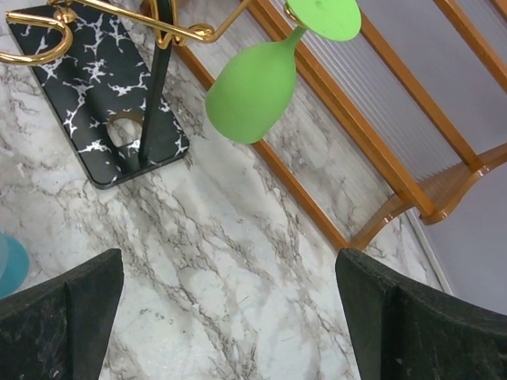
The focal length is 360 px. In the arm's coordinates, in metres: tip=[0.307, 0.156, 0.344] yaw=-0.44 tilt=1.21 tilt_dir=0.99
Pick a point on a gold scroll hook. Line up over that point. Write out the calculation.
Gold scroll hook: pixel (13, 17)
Where the gripper would land: (142, 300)
Error right in the picture ≈ -0.103 m
Error up in the picture ≈ 0.117 m
Picture right, in the arm's axes = (cos(yaw), sin(yaw)) = (cos(-0.44), sin(-0.44)) = (0.905, -0.426)
Picture up, in the arm's axes = (-sin(yaw), cos(yaw)) = (0.426, 0.905)
Move = error right × picture right + error up × picture up = -0.103 × (0.905, -0.426) + 0.117 × (0.426, 0.905) = (-0.043, 0.150) m
Target = tip + move = (0.307, 0.156) + (-0.043, 0.150) = (0.264, 0.306) m
Distance to move = √((-0.043)² + 0.150²) = 0.156 m
Lined up before the move (within 0.02 m)? 0.156 ≥ 0.02, so no
